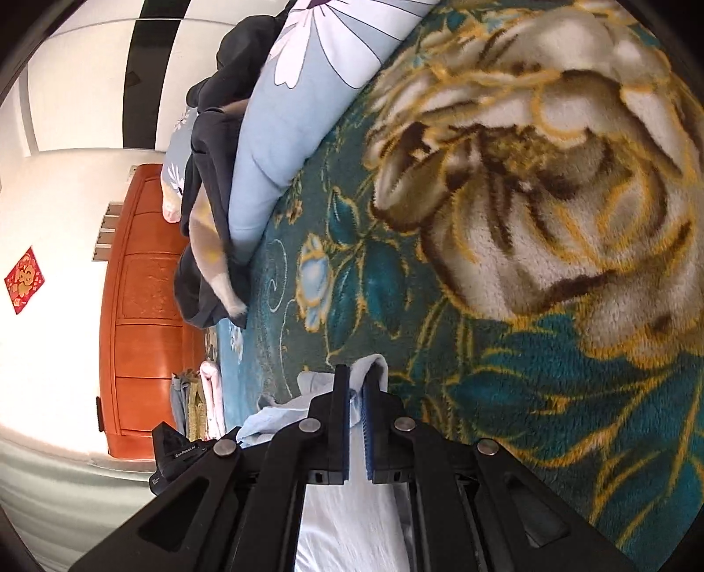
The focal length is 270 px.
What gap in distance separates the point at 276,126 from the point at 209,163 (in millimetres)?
133

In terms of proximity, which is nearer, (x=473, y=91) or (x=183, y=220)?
(x=473, y=91)

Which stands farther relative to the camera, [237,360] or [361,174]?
[237,360]

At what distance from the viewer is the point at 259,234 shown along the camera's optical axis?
0.357 meters

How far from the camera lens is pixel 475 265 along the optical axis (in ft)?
0.317

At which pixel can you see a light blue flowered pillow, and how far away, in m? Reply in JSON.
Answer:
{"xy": [281, 132], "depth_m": 0.205}

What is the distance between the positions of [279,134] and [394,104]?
0.394 feet

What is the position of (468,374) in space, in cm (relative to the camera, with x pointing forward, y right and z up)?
(9.7, 4.6, -2.8)

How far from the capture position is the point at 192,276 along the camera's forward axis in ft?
1.448

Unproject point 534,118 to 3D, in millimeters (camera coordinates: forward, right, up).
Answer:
(68, 71, 72)

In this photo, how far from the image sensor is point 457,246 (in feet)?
0.342

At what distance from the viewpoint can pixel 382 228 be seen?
0.484 feet

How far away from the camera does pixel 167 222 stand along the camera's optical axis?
1230 mm

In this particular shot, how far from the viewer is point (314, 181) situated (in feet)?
0.763

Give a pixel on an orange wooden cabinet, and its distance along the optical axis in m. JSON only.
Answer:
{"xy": [141, 308], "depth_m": 1.068}

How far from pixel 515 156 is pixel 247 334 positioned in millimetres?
437

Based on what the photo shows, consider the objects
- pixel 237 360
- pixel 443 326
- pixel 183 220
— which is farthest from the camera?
pixel 237 360

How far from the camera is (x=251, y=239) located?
13.91 inches

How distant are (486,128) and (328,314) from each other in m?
0.156
